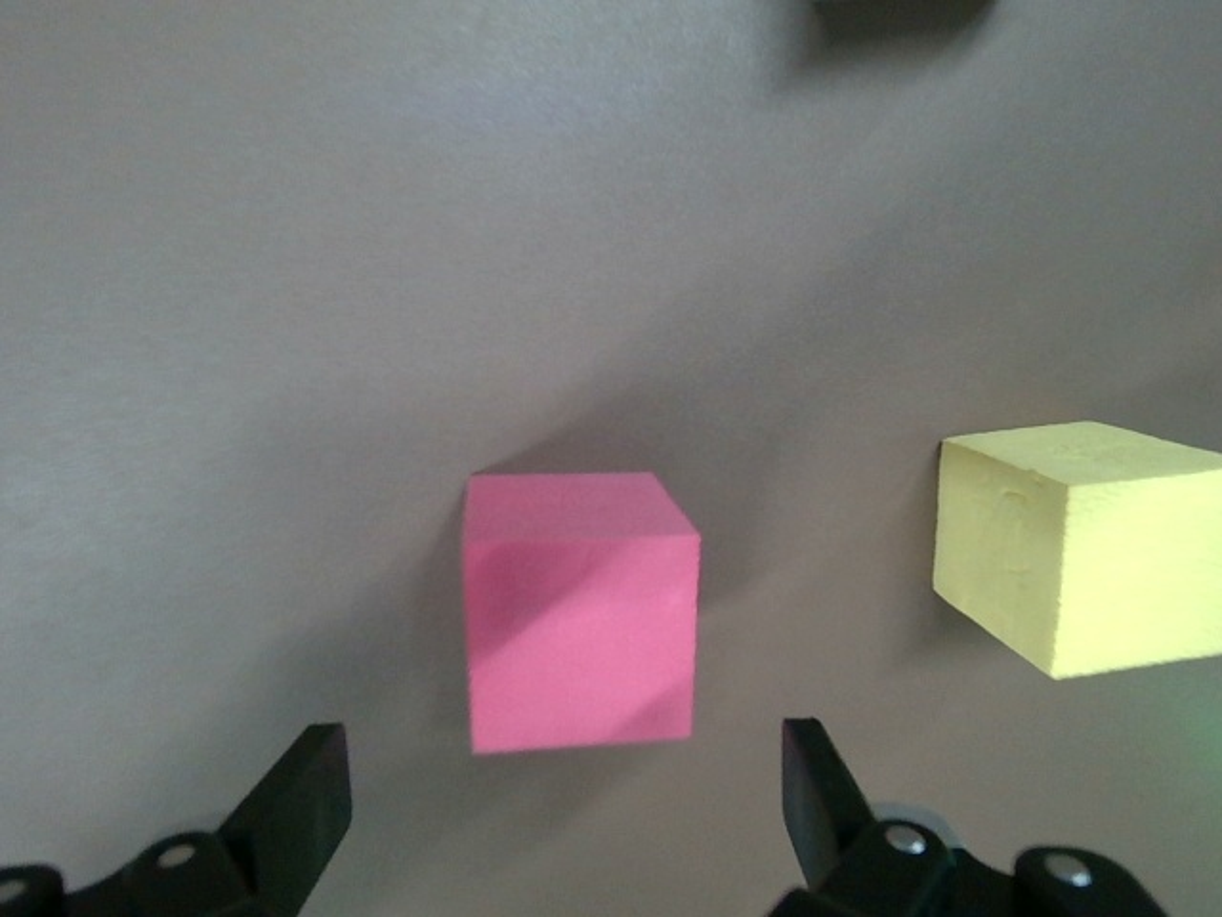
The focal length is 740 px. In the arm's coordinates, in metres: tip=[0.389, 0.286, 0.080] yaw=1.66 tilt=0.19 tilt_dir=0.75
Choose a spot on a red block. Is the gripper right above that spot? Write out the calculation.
Red block: at (583, 608)
Going straight down, the gripper lands at: (560, 678)
Offset right in the image ≈ 0.007 m
Offset up in the image ≈ 0.018 m
Image right, in the arm's axes = (cos(yaw), sin(yaw)) = (cos(1.66), sin(1.66)) = (-0.089, 0.996)
Image up, in the arm's axes = (-sin(yaw), cos(yaw)) = (-0.996, -0.089)
Move = offset right · image right + offset up · image up = 0.007 · (-0.089, 0.996) + 0.018 · (-0.996, -0.089) = (-0.019, 0.005) m
Target = tip + move = (0.389, 0.286) + (-0.019, 0.005) = (0.370, 0.291) m
Length of the move = √((-0.019)² + 0.005²) = 0.01965 m
Lined up (within 0.02 m)? 0.01965 < 0.02, so yes
